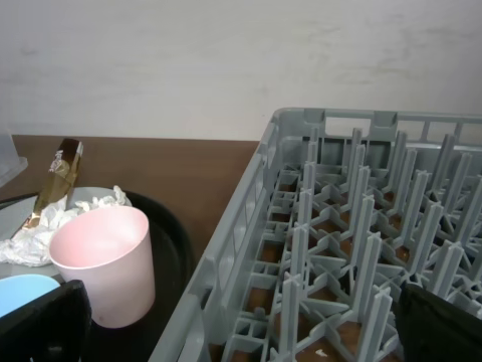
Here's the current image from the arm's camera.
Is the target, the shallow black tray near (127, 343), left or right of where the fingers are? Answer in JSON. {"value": "left"}
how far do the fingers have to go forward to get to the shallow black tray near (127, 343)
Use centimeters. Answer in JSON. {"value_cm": 11.7}
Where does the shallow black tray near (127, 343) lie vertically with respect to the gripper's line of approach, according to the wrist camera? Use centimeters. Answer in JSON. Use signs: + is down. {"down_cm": 16.5}
